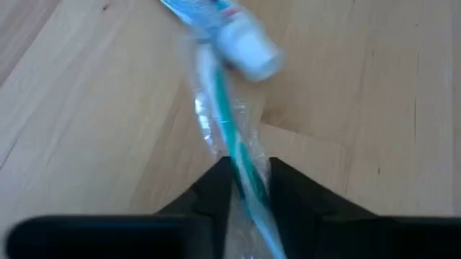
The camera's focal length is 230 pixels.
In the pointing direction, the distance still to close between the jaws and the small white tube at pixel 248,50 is three centimetres.
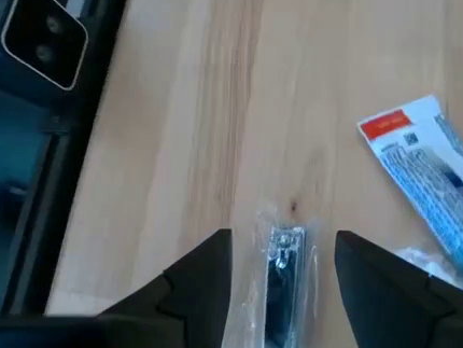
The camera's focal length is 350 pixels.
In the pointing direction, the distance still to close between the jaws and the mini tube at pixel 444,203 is three centimetres.
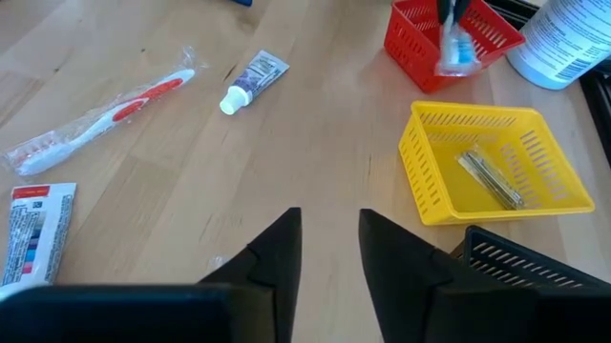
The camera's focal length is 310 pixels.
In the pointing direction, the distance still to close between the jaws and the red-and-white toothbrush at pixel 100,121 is sixteen centimetres.
